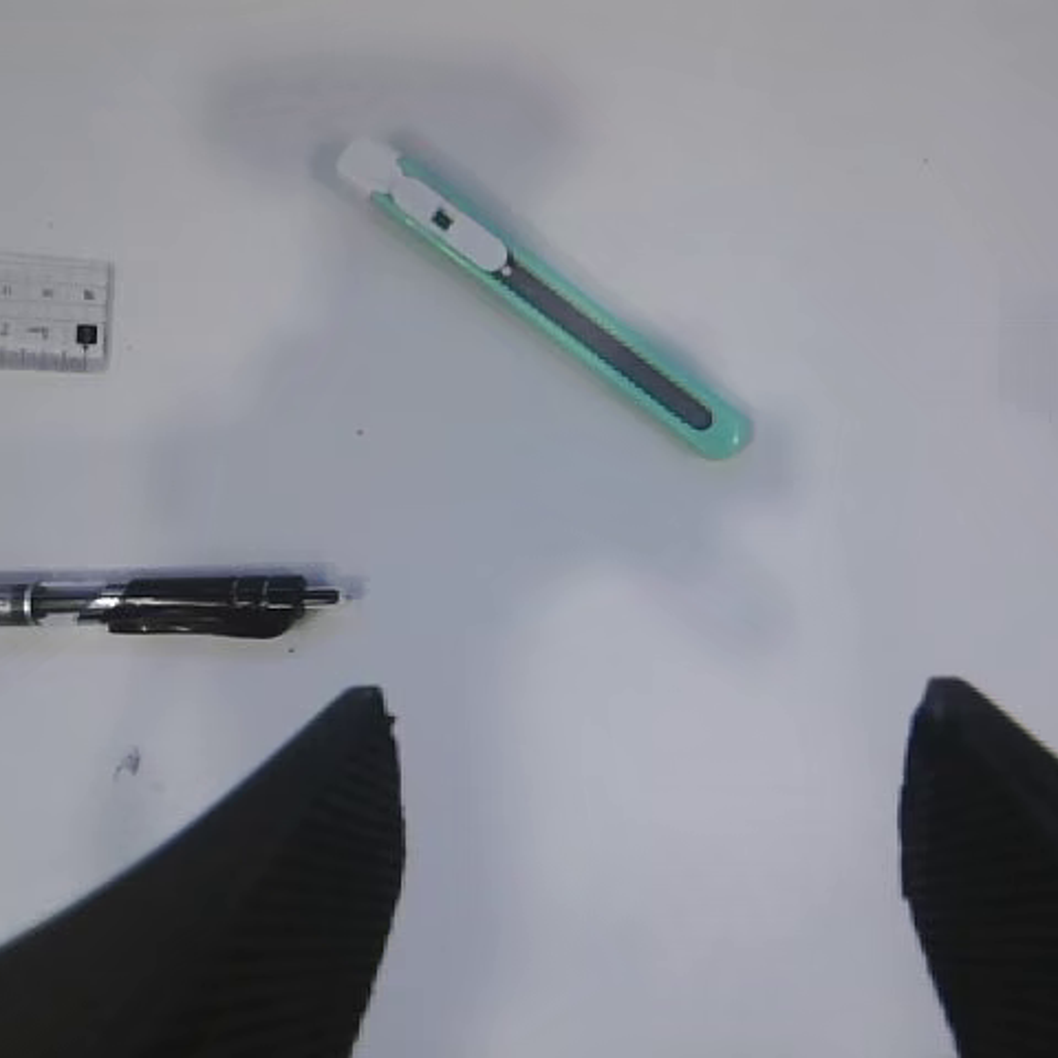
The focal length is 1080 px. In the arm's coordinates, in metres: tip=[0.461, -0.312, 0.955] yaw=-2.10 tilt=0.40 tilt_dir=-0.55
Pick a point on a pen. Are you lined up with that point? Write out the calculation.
Pen: at (243, 607)
Spot straight below the gripper: (630, 565)
Offset right in the image ≈ -0.098 m
Offset up in the image ≈ -0.009 m
Image right, in the arm's axes = (cos(yaw), sin(yaw)) = (cos(-2.10), sin(-2.10)) = (-0.505, -0.863)
Image up, in the arm's axes = (-sin(yaw), cos(yaw)) = (0.863, -0.505)
Move = offset right × image right + offset up × image up = -0.098 × (-0.505, -0.863) + (-0.009) × (0.863, -0.505) = (0.042, 0.089) m
Goal = tip + move = (0.461, -0.312) + (0.042, 0.089) = (0.503, -0.223) m
Distance to move = √(0.042² + 0.089²) = 0.098 m
Lined up (within 0.02 m)? 0.098 ≥ 0.02, so no
